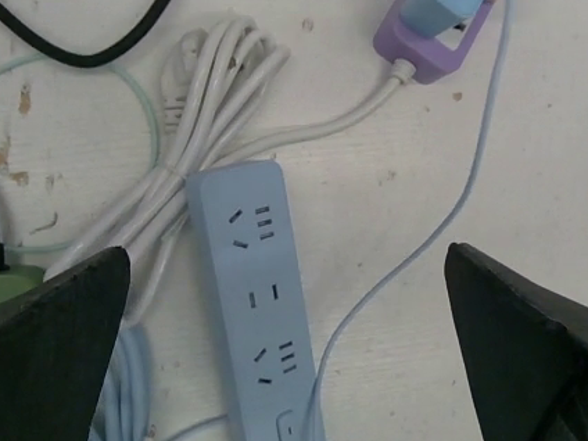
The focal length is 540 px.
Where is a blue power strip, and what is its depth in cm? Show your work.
Position in the image: (240, 214)
Opposite edges: (215, 336), (307, 320)
Span in pixels = sqrt((307 - 215)^2 + (336 - 320)^2) = 93 px
Physical span ≈ 4.7 cm
Depth = focal length * physical span / span in pixels = 540 * 4.7 / 93 = 27.3 cm
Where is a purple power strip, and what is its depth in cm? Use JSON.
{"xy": [434, 60], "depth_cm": 31.6}
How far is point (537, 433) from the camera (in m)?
0.090
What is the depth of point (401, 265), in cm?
33.2
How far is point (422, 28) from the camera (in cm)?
30.5
